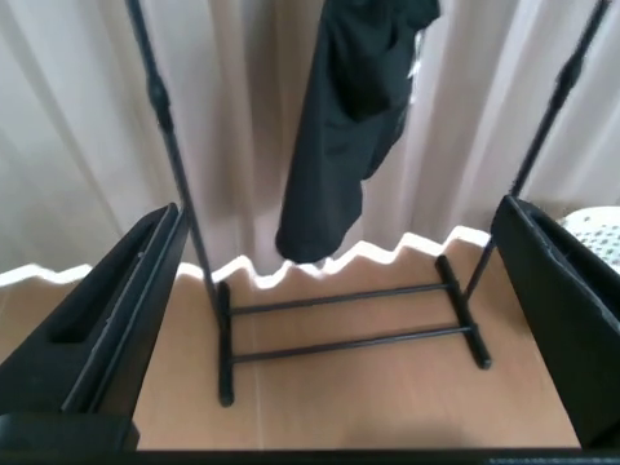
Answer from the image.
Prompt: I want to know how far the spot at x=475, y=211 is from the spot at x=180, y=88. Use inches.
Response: Approximately 41.0 in.

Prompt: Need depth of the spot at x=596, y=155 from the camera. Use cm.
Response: Around 126.9 cm.

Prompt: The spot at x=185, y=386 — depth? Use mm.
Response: The depth is 1201 mm.

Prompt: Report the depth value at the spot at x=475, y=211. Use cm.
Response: Depth: 145.9 cm.

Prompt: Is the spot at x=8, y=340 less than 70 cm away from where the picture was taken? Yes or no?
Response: No

